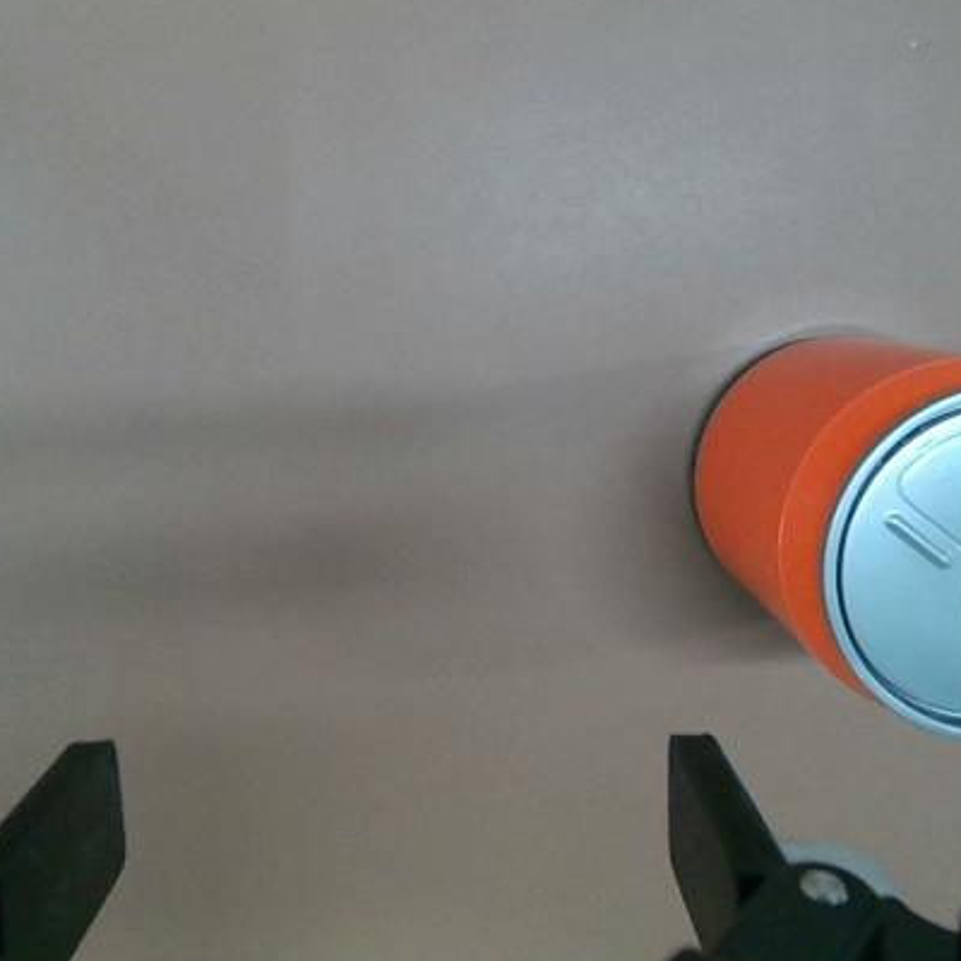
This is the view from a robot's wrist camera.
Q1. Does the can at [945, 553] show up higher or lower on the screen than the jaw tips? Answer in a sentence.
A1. The can at [945, 553] is higher in the picture.

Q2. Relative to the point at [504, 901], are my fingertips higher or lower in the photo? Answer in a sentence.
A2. The fingertips are higher in the photo.

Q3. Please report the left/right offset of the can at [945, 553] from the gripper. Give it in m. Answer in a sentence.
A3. Compared with the fingertips, the can at [945, 553] sits off to the side by 0.230 m to the right.

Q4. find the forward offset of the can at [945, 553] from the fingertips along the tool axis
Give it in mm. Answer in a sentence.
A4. In the pointing direction, the distance still to close between the jaws and the can at [945, 553] is 244 mm.

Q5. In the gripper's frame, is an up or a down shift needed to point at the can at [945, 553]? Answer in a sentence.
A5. In the gripper frame, pointing straight at the can at [945, 553] requires the gripper to move down.

